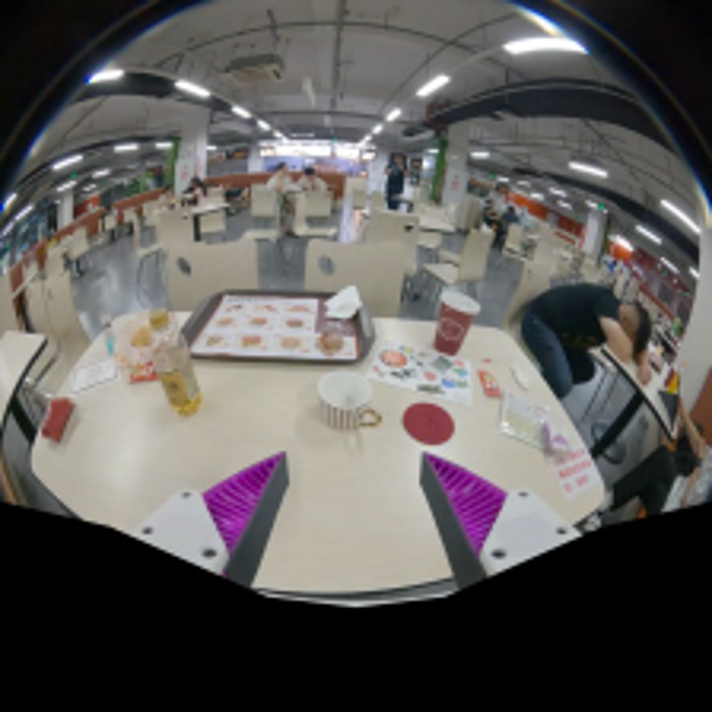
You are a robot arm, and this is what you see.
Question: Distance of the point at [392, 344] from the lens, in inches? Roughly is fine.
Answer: 24 in

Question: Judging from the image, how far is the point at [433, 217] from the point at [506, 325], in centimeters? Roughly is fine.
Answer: 186 cm

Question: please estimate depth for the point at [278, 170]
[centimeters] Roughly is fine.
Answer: 356 cm

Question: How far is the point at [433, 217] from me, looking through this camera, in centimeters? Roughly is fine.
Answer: 274 cm

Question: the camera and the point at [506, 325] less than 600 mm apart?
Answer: No

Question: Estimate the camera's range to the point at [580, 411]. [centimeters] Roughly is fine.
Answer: 163 cm

